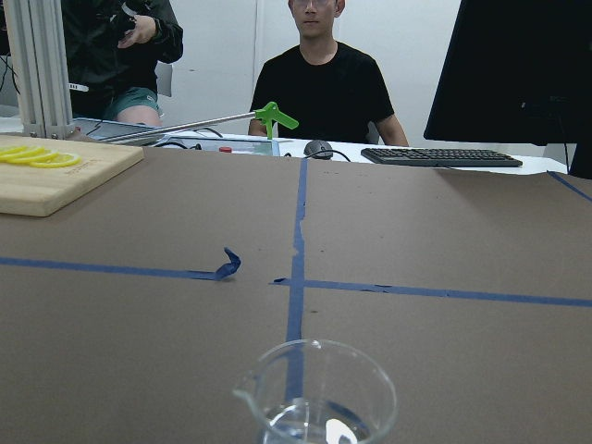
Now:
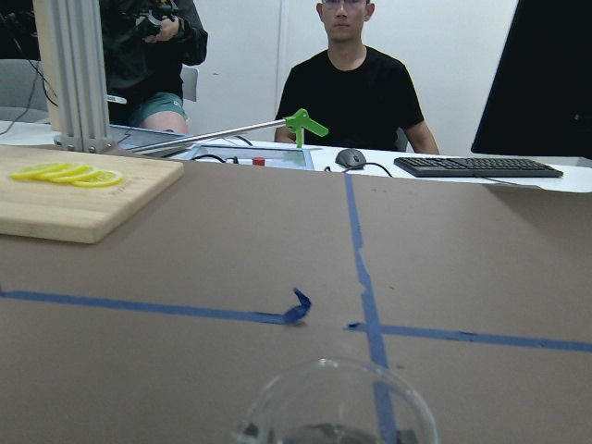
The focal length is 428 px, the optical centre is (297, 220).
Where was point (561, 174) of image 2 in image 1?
[520, 163]
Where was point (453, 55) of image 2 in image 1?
[426, 51]
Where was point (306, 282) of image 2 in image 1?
[243, 247]
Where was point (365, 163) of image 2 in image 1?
[331, 152]
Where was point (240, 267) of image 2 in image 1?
[182, 235]
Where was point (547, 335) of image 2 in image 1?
[455, 287]
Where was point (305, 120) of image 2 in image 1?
[275, 113]
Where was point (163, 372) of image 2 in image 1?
[95, 317]
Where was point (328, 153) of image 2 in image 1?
[298, 144]
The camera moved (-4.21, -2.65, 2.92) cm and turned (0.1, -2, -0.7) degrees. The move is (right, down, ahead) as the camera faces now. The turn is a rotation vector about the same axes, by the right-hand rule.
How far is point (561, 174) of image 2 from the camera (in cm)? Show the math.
Match in image 1: (520, 163)
Lens distortion: small
Without the rotation = (520, 163) rotated by (-0.1, 2, 0.7) degrees = (540, 166)
Parallax in x = 540 - 561 = -21 px
Pixels from centre = 540 - 297 = 243 px
Depth = (focal length * move right - pixels from centre * move ahead) / parallax = (428 * (-4.21) - 243 * 2.92) / (-21) = (-1801.88 - 709.56) / (-21) = -2511.44 / (-21) = 119.6 cm
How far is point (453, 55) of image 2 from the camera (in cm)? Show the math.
Match in image 1: (426, 51)
Lens distortion: small
Without the rotation = (426, 51) rotated by (-0.1, 2, 0.7) degrees = (444, 52)
Parallax in x = 444 - 453 = -9 px, too small to triangulate
Estimated depth ~ 239.2 cm
